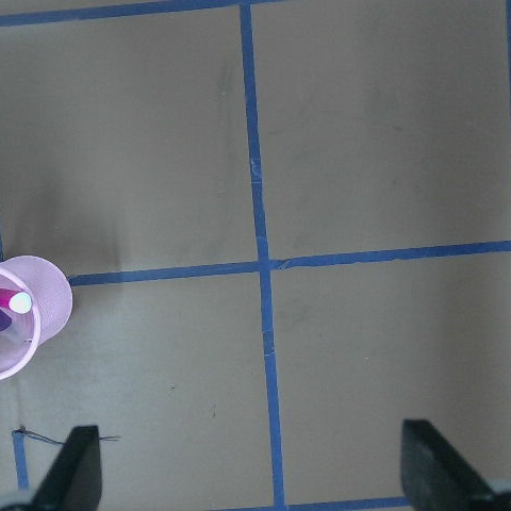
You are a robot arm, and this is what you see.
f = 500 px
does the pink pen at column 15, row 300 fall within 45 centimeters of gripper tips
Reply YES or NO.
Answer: YES
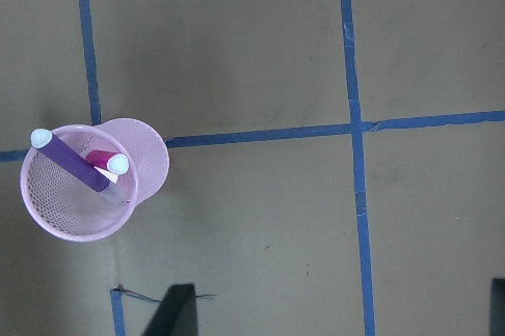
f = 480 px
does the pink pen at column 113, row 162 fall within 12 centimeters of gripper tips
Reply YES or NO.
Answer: NO
